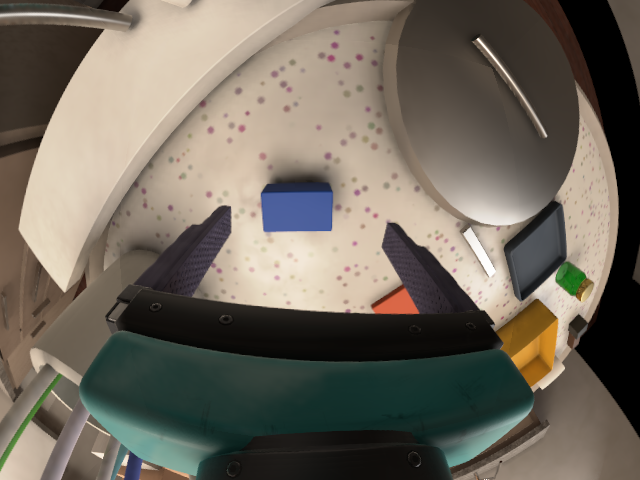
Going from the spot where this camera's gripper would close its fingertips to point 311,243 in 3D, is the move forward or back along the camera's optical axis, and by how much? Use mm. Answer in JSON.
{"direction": "forward", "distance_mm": 122}

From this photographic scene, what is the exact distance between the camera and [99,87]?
17.1 centimetres

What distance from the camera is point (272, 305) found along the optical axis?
36.9 centimetres

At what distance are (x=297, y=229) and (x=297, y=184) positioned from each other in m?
0.054

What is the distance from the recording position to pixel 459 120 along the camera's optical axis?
244mm

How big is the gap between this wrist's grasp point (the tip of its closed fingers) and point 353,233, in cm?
13.0

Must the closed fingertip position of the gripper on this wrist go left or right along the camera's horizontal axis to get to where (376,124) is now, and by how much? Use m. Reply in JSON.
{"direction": "right", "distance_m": 0.075}

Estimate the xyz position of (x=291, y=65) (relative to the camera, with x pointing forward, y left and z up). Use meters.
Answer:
(0.238, 0.032, 0.195)

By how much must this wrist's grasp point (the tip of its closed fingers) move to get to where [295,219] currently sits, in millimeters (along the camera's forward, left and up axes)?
(60, 17, 11)

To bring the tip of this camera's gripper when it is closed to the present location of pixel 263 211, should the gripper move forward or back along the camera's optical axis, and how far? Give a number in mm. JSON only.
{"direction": "forward", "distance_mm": 54}

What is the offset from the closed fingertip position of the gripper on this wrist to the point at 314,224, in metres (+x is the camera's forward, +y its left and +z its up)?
(0.063, -0.003, 0.006)

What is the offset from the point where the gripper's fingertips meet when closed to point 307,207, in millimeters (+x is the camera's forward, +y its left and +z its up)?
(55, 4, 23)

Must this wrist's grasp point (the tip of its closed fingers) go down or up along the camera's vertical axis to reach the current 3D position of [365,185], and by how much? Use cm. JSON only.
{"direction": "up", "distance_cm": 5.5}

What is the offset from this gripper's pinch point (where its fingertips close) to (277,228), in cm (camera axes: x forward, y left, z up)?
(6.3, 3.7, 0.2)

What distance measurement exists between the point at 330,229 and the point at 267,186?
85 millimetres

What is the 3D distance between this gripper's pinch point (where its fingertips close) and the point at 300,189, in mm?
70

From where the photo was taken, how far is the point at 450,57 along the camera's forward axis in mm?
211

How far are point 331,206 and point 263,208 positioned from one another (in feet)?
0.233

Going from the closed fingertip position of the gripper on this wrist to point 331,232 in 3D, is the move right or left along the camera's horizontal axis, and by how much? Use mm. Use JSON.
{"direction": "right", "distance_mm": 24}

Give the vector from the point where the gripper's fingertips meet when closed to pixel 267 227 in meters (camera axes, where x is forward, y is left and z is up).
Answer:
(0.062, 0.047, 0.003)
